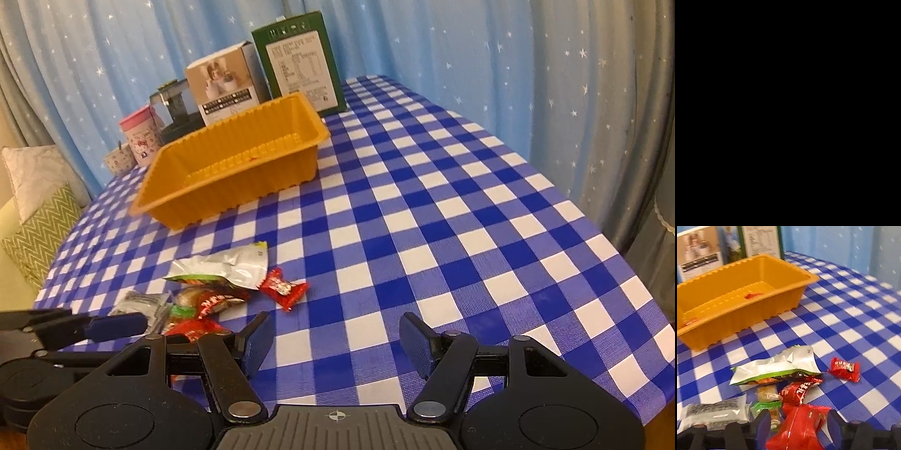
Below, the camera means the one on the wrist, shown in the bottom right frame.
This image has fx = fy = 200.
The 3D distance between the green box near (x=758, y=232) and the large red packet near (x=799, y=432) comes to 49.2 centimetres.
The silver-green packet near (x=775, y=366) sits 23.4 centimetres from the camera.
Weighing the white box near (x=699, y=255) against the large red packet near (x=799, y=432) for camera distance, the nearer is the large red packet.
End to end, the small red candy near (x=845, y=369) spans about 3.9 centimetres.
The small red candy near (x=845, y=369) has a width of 2.2 centimetres.
